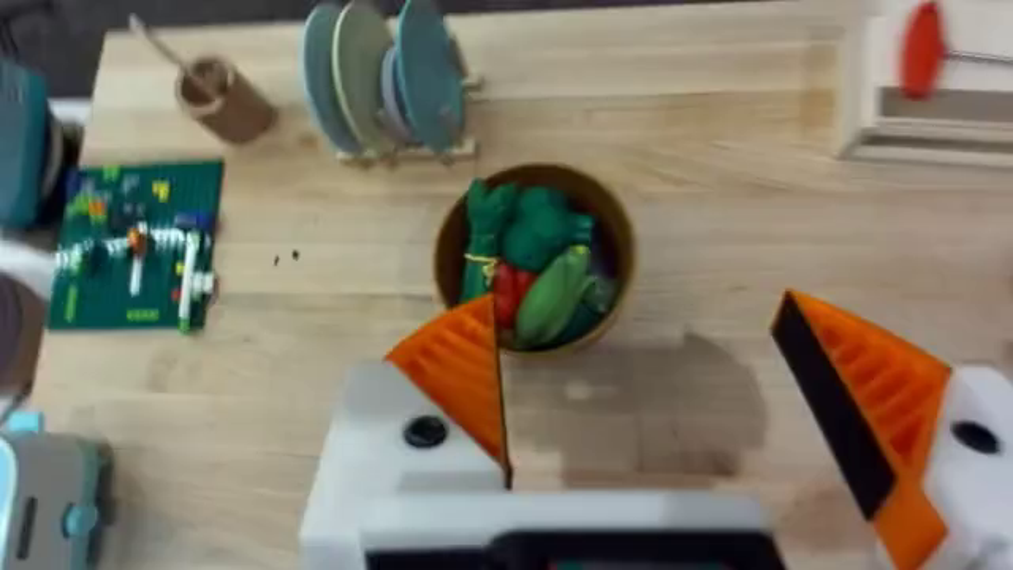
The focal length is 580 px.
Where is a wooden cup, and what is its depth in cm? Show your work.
Location: (238, 113)
Opposite edges: (203, 122), (246, 79)
Size in the image = sqrt((246 - 203)**2 + (122 - 79)**2) = 61 px
Real size ~ 5.3 cm
Distance = focal length * real size / size in the image = 580 * 5.3 / 61 = 50.4 cm
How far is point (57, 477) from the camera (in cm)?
46.1
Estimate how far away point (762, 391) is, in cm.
44.1
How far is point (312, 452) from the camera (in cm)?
48.8
